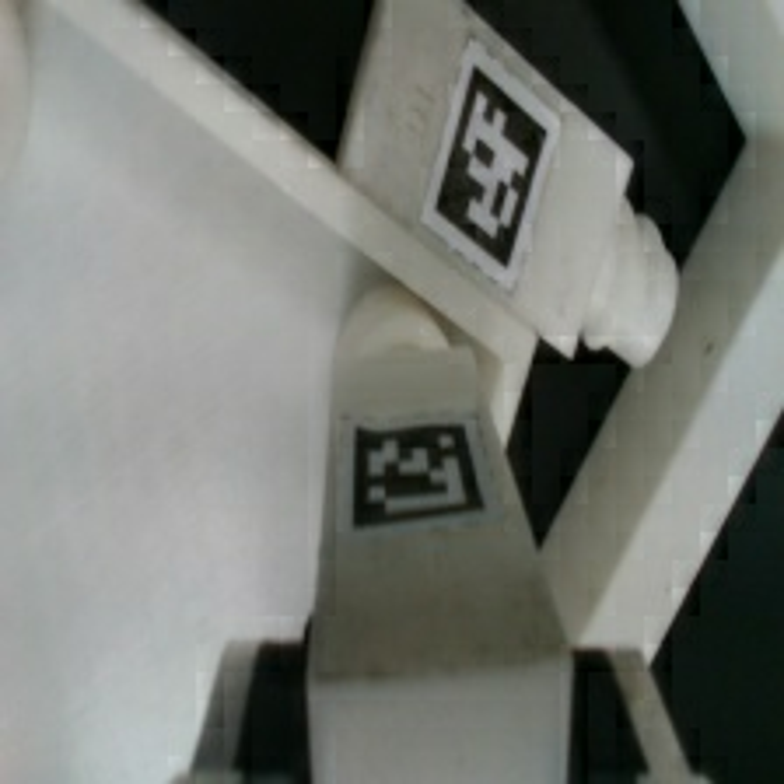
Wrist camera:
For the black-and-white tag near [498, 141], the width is 25 mm.
